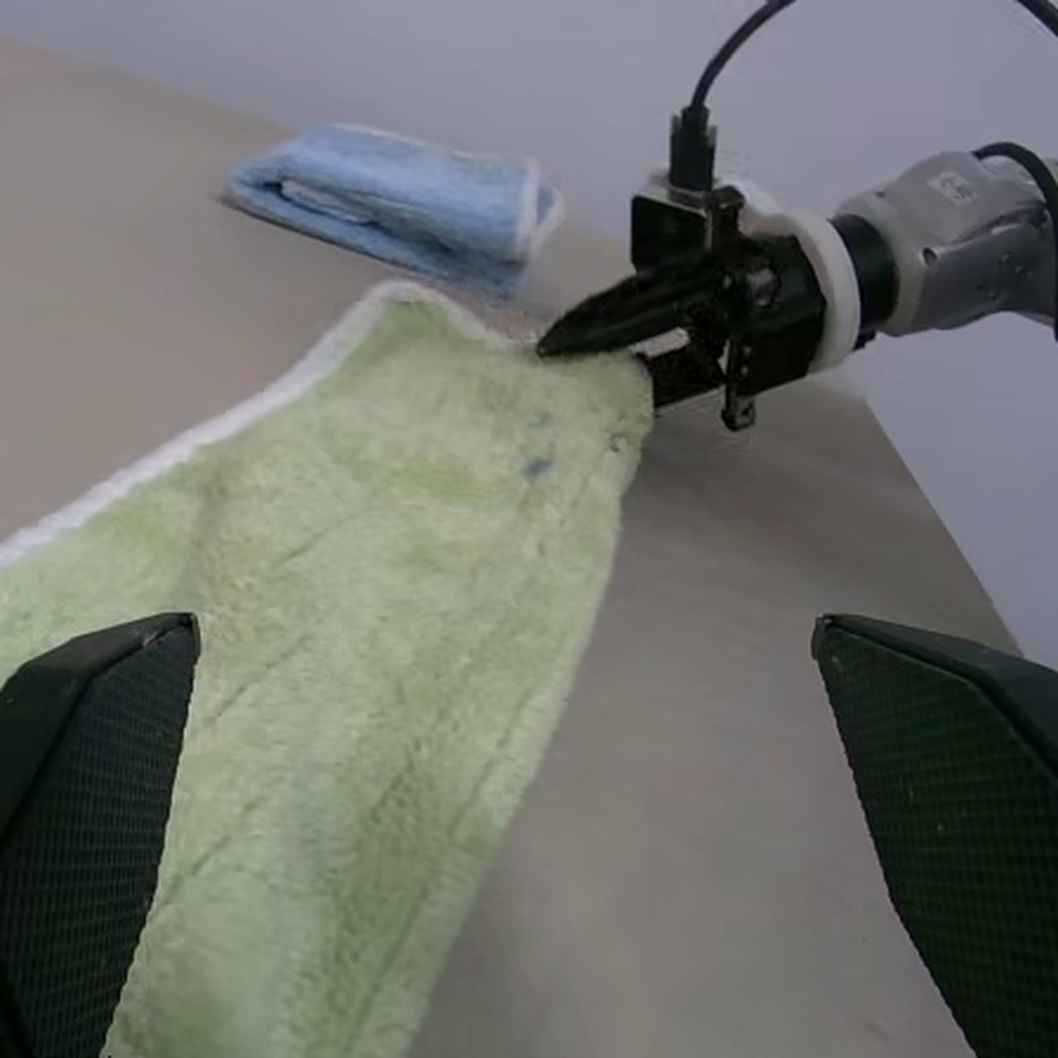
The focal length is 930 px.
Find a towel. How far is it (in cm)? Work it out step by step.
Location: (460, 217)
Edges: (279, 147), (543, 242)
Span in pixels = √((543 - 279)² + (242 - 147)²) = 281 px
Real span ≈ 13.1 cm
Depth = focal length × real span / span in pixels = 930 × 13.1 / 281 = 43.4 cm
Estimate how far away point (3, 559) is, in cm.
18.9
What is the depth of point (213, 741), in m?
0.167
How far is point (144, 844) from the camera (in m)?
0.086
